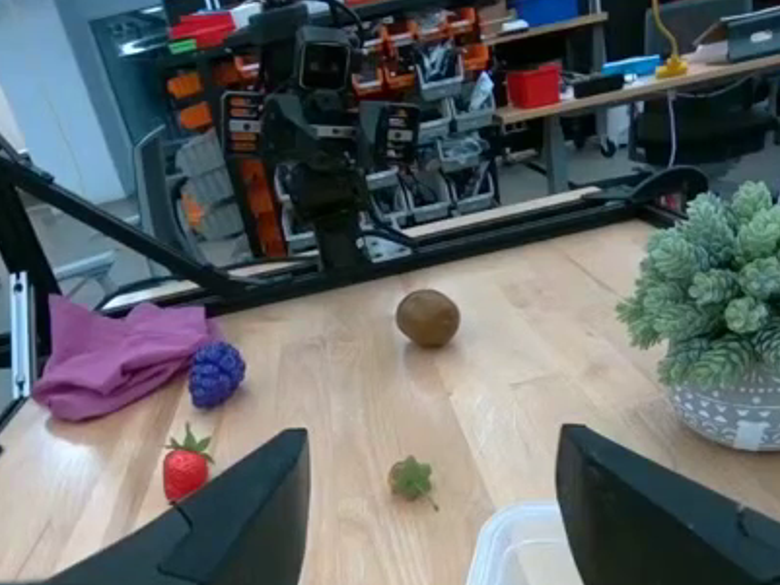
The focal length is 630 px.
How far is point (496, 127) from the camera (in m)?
2.325
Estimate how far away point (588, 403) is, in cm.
44.3
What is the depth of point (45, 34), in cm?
466.0
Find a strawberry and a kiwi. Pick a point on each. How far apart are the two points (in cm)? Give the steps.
Strawberry: pixel (187, 459), depth ≈ 44.3 cm
Kiwi: pixel (426, 315), depth ≈ 55.2 cm
Offset across the image ≈ 20.8 cm
Depth offset = 55.2 − 44.3 = 10.9 cm
Distance = √(offset across the image² + depth offset²) = √(20.8² + 10.9²) = 23.5 cm
